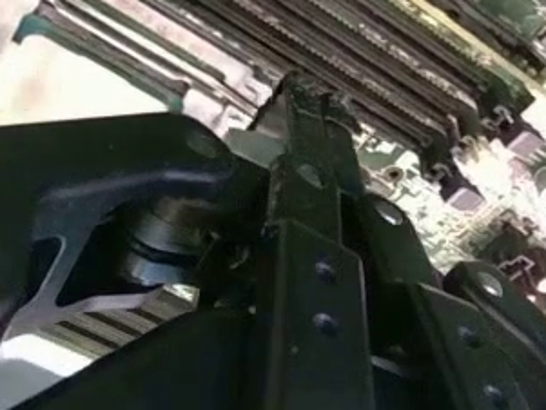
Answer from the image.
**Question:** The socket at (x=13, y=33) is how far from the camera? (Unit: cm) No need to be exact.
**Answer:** Depth: 16 centimeters.

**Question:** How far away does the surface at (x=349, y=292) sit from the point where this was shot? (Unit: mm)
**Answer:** That's 91 millimeters.

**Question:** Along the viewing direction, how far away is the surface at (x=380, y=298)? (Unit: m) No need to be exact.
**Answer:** Depth: 0.11 meters.

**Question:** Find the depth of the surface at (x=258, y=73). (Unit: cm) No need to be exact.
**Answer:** I'd say 17 centimeters.

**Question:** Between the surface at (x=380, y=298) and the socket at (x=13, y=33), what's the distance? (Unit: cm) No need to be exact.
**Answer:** That's roughly 11 centimeters.

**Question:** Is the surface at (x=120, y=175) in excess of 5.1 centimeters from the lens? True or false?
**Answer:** true

